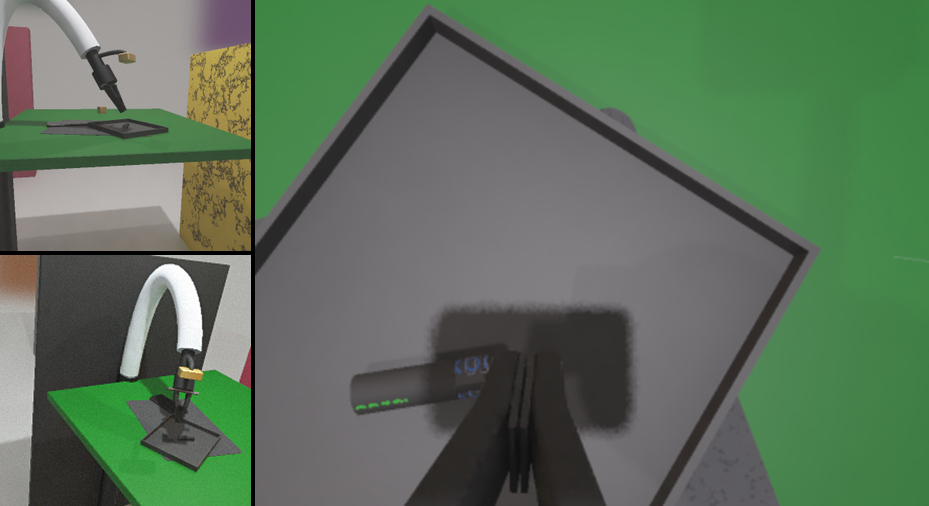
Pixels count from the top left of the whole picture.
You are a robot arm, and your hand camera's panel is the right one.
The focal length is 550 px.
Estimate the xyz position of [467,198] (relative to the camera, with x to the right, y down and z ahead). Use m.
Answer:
(-0.049, -0.022, 0.214)

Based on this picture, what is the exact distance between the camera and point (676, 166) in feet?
0.684

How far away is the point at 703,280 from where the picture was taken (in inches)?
8.52

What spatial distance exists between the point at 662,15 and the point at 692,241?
9.9 centimetres

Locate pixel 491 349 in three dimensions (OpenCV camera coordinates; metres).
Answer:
(-0.038, 0.037, 0.206)

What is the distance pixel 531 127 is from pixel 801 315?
5.18 inches

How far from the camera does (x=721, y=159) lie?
229 mm

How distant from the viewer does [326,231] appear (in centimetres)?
20.7

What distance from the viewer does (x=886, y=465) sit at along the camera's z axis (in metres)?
0.217

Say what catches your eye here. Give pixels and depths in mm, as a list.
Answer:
- tray (451,267): 209 mm
- battery (419,384): 189 mm

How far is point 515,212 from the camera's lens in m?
0.214

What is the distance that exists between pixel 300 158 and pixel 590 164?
4.59 inches

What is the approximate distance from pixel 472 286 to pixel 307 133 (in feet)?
0.305

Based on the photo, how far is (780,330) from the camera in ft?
0.724

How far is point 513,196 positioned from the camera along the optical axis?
0.215 metres
